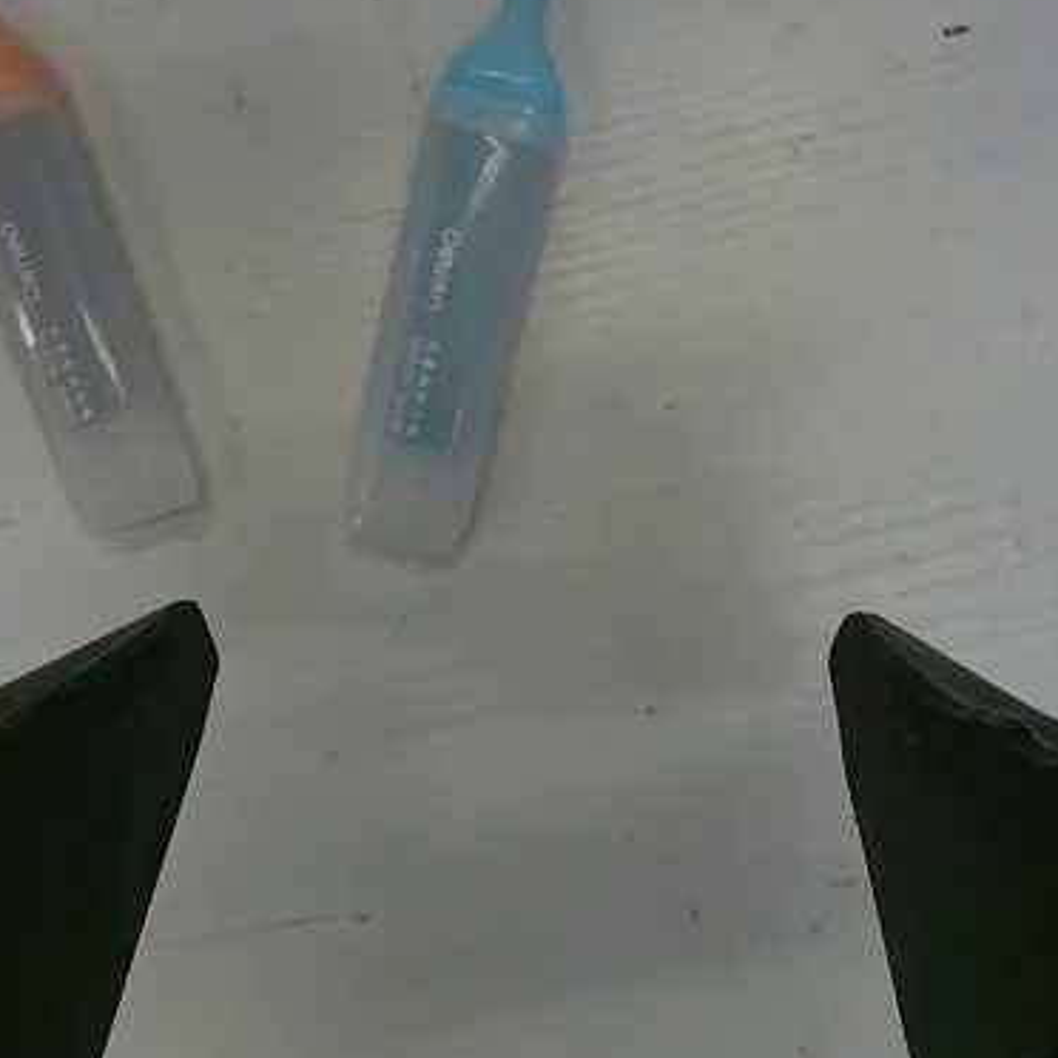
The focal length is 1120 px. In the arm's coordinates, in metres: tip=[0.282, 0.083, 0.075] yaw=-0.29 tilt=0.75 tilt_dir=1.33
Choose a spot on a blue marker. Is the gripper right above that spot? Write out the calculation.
Blue marker: at (487, 172)
Spot straight below the gripper: (547, 561)
Error right in the picture: about -0.009 m
Error up in the picture: about 0.068 m
Picture right, in the arm's axes = (cos(yaw), sin(yaw)) = (cos(-0.29), sin(-0.29)) = (0.958, -0.286)
Picture up, in the arm's axes = (-sin(yaw), cos(yaw)) = (0.286, 0.958)
Move = error right * picture right + error up * picture up = -0.009 * (0.958, -0.286) + 0.068 * (0.286, 0.958) = (0.011, 0.068) m
Goal = tip + move = (0.282, 0.083) + (0.011, 0.068) = (0.293, 0.151) m
Distance to move = sqrt(0.011^2 + 0.068^2) = 0.069 m
Lined up (within 0.02 m)? 0.069 >= 0.02, so no
